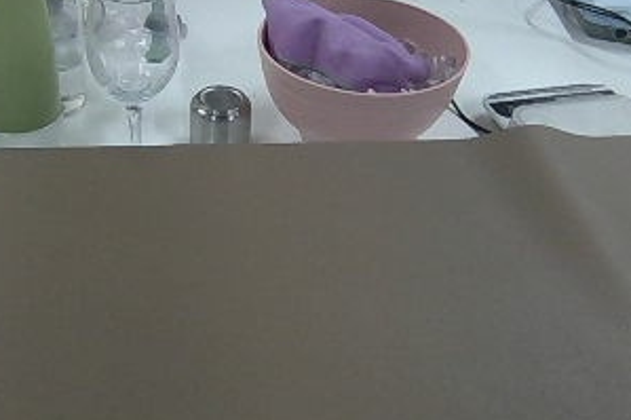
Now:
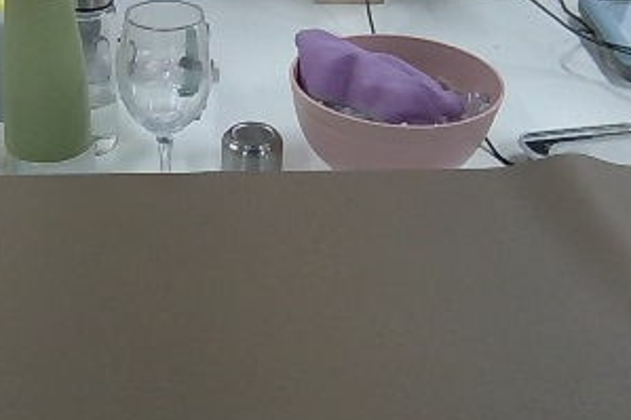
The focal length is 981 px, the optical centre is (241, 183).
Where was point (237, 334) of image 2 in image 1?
[209, 316]
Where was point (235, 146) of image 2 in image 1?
[203, 111]
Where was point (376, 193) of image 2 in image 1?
[344, 167]
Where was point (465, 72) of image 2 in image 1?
[431, 36]
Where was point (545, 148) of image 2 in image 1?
[509, 111]
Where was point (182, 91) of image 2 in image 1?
[150, 57]
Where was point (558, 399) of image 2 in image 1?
[516, 379]
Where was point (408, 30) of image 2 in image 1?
out of view
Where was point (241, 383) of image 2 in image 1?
[213, 366]
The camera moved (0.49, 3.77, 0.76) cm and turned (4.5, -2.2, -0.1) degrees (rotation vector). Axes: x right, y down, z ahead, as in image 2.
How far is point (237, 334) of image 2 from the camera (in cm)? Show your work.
Same point in image 1: (209, 316)
Lens distortion: small
Corrected for the turn = (209, 316) rotated by (-4.5, 2.2, 0.1) degrees = (246, 395)
Disparity in y = 395 - 334 = 61 px
Pixels from centre = 395 - 183 = 212 px
Depth = (focal length * move down - pixels from centre * move ahead) / disparity = (981 * 3.77 - 212 * 0.76) / 61 = (3698.37 - 161.12) / 61 = 3537.25 / 61 = 58.0 cm
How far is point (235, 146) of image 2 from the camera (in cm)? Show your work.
Same point in image 1: (203, 111)
Lens distortion: small
Corrected for the turn = (203, 111) rotated by (-4.5, 2.2, 0.1) degrees = (241, 188)
Disparity in y = 188 - 146 = 42 px
Pixels from centre = 188 - 183 = 5 px
Depth = (focal length * move down - pixels from centre * move ahead) / disparity = (981 * 3.77 - 5 * 0.76) / 42 = (3698.37 - 3.8) / 42 = 3694.57 / 42 = 88.0 cm
